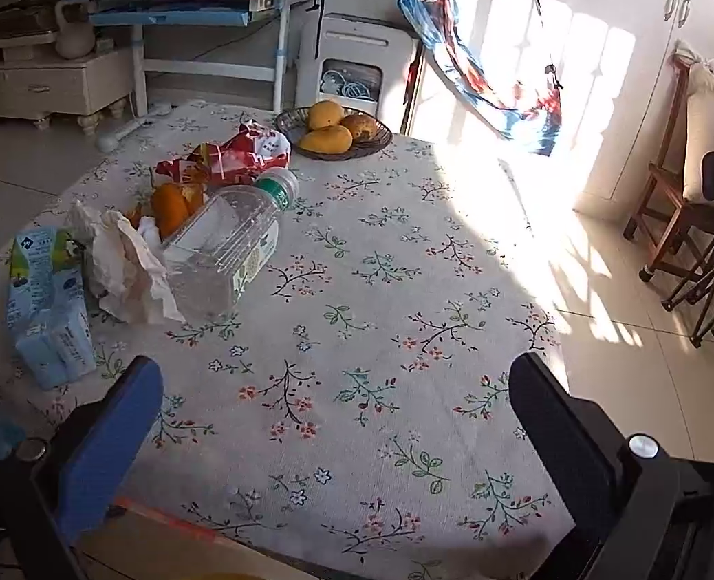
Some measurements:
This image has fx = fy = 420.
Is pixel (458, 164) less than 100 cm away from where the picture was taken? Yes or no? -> Yes
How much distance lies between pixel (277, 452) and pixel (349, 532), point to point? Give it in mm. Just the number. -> 59
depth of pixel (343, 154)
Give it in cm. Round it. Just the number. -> 47
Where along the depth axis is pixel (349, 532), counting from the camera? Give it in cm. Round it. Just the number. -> 20
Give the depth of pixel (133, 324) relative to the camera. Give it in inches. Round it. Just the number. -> 10
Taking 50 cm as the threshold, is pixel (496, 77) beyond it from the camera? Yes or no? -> Yes
